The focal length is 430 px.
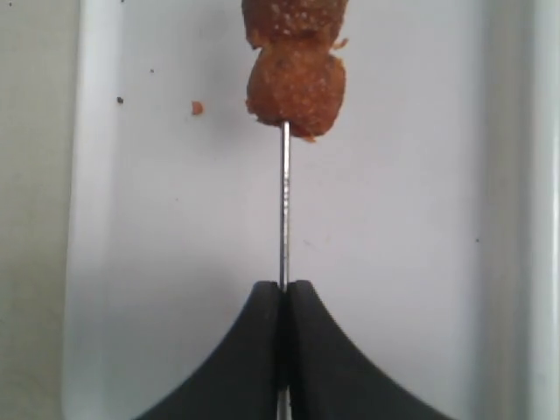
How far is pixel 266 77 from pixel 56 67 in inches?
7.13

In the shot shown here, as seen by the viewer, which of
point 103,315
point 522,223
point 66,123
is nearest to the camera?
point 522,223

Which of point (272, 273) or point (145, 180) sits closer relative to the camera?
point (272, 273)

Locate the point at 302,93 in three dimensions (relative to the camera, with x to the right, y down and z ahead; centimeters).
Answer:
(0.6, -2.3, 10.0)

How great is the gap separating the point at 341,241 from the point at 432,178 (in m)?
0.04

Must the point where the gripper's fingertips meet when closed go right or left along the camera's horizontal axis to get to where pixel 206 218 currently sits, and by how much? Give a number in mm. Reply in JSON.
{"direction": "left", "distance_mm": 30}

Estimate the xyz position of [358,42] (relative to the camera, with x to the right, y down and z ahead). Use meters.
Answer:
(0.027, -0.050, 0.145)

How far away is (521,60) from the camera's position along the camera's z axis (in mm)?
119

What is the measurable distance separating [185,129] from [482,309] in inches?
5.04

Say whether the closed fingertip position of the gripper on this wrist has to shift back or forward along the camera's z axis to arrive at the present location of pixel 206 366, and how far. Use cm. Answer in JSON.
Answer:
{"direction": "back", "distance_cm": 4.3}

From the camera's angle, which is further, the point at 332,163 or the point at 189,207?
the point at 189,207

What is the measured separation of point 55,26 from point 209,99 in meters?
0.12

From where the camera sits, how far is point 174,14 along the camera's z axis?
18.9cm

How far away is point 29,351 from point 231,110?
0.18 meters

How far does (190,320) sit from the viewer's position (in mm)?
175

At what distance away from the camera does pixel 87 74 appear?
20.6cm

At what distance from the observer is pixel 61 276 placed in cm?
22.2

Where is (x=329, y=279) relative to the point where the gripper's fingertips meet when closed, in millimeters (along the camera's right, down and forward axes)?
(16, -4, 26)

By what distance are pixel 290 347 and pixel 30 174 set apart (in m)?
0.20

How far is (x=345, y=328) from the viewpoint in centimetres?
14.2

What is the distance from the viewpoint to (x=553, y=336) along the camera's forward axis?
4.40 inches

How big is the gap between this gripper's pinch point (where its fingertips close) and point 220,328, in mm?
56

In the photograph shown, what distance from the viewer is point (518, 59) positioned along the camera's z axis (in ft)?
0.39

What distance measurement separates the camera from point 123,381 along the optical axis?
192 mm

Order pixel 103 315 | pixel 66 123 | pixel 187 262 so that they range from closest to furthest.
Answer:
pixel 187 262
pixel 103 315
pixel 66 123

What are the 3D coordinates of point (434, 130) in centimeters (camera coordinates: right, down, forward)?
(4.7, -1.9, 13.2)

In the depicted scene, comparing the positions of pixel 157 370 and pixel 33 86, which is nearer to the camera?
pixel 157 370
